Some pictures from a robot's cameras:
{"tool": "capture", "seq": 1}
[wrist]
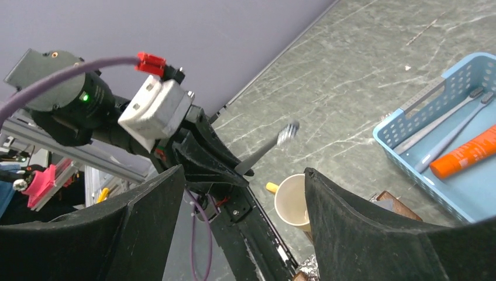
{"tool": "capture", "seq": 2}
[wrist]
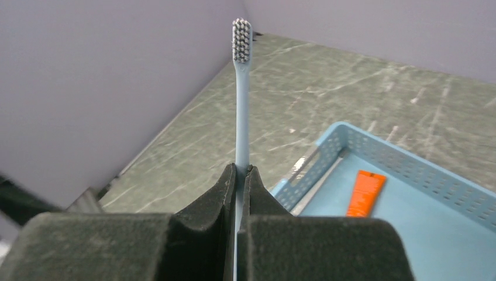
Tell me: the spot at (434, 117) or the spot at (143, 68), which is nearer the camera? The spot at (434, 117) is closer.
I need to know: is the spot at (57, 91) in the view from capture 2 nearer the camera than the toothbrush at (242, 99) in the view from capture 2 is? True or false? False
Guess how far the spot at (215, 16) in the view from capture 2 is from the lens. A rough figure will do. Its depth is about 761 mm.
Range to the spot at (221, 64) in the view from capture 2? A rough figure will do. The depth is 850 mm.
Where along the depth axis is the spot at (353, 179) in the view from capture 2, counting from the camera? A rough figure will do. 463 mm.
